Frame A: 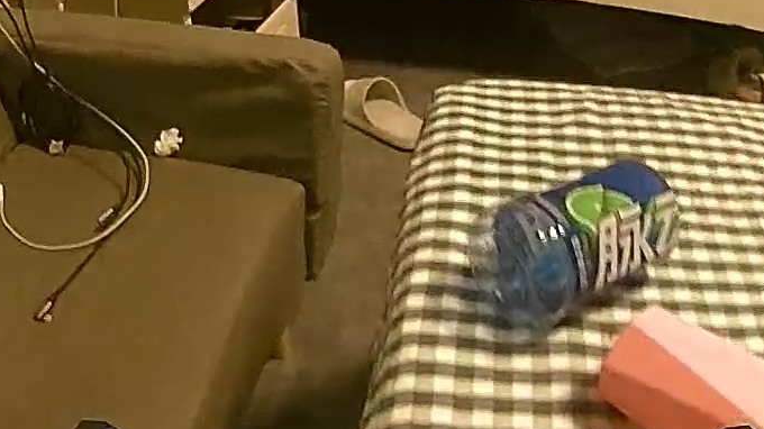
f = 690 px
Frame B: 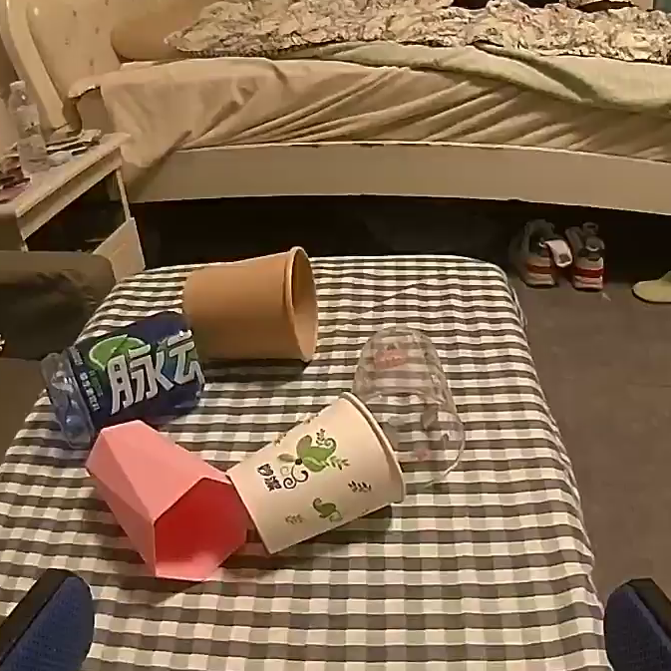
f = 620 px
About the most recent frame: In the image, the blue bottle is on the left.
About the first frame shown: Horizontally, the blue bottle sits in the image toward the right.
